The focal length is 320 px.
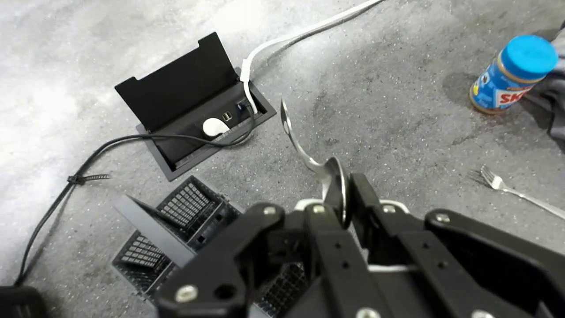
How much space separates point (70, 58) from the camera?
2.274ft

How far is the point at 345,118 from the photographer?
0.610 m

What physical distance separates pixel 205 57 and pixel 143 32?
228 millimetres

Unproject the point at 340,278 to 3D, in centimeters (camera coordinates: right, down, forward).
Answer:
(1.4, 3.0, 8.2)

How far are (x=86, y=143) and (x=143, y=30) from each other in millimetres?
288

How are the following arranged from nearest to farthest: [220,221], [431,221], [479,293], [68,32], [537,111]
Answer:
[479,293]
[431,221]
[220,221]
[537,111]
[68,32]

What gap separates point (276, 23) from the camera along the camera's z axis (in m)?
0.718

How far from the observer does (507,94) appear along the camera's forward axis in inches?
21.48

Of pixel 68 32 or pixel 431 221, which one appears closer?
pixel 431 221

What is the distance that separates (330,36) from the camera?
696mm

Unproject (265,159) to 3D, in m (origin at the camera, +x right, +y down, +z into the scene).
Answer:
(-0.035, 0.000, 0.579)

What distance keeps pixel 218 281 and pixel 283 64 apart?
2.047 ft

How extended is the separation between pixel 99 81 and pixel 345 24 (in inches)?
21.06

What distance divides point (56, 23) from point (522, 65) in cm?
93.0

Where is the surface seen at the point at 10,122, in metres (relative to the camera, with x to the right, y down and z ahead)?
(-0.534, -0.073, 0.631)

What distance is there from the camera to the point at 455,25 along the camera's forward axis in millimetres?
699

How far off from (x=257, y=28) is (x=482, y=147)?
0.510 meters

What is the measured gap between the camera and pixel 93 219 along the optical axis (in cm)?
54.5

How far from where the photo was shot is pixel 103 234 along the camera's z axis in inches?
21.04

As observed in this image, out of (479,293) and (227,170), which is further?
(227,170)

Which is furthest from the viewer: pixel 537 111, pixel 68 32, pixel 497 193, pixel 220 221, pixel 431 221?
pixel 68 32

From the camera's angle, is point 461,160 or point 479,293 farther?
point 461,160

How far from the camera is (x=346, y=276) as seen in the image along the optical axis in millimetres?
83
